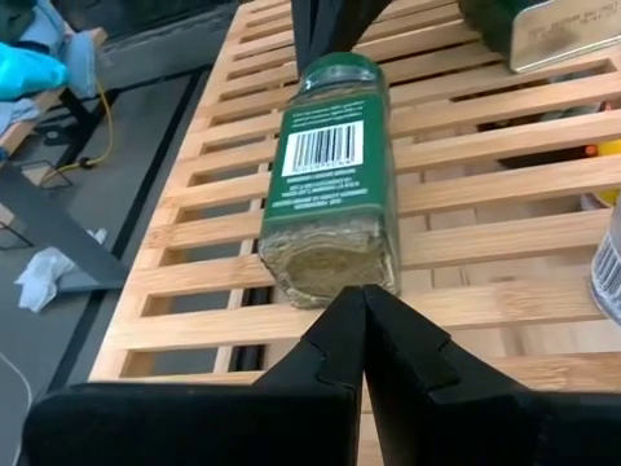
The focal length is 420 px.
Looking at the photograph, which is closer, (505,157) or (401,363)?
(401,363)

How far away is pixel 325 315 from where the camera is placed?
0.286 ft

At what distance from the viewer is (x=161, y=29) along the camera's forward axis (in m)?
3.351

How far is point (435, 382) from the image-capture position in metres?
0.060

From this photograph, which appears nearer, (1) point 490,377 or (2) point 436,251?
(1) point 490,377

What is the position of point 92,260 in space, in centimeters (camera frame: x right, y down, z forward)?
(-76.3, 9.8, 146.7)

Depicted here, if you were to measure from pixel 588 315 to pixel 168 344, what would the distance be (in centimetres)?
14.8

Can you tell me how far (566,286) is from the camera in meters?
0.133

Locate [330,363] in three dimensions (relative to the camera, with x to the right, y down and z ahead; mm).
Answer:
(3, 21, 66)

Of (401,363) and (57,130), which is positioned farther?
(57,130)

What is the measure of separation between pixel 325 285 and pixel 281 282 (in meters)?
0.015

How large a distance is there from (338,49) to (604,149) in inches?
5.27

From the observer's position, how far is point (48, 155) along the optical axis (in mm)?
2445

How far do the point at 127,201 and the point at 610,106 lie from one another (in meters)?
2.032

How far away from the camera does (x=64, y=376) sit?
4.783 ft

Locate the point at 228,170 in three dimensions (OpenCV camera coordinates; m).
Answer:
(-0.046, -0.035, 0.236)

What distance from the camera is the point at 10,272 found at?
1.928 m

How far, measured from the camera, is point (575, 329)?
0.146m

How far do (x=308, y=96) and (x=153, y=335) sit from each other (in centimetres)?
11.6

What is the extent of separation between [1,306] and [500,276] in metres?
2.174

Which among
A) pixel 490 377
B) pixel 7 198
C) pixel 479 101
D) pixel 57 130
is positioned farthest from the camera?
pixel 57 130

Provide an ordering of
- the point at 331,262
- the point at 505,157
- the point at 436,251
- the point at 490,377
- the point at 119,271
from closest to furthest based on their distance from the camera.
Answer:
the point at 490,377
the point at 331,262
the point at 436,251
the point at 505,157
the point at 119,271

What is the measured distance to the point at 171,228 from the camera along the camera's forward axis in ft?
0.696
